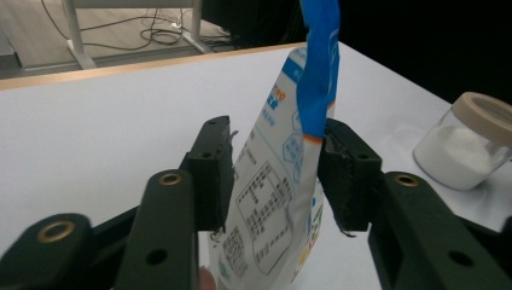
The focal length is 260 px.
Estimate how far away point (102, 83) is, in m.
0.314
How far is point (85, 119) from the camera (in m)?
0.265
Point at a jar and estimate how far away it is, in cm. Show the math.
Position in the image: (463, 150)
Edges: (438, 180), (506, 103)
Size in pixels = √((506 - 438)² + (180 - 103)²) = 103 px
Real size ≈ 11.7 cm
Depth = focal length × real size / size in pixels = 260 × 11.7 / 103 = 29.5 cm
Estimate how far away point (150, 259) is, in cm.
5.1
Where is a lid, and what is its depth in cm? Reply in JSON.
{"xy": [481, 111], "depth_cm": 27.3}
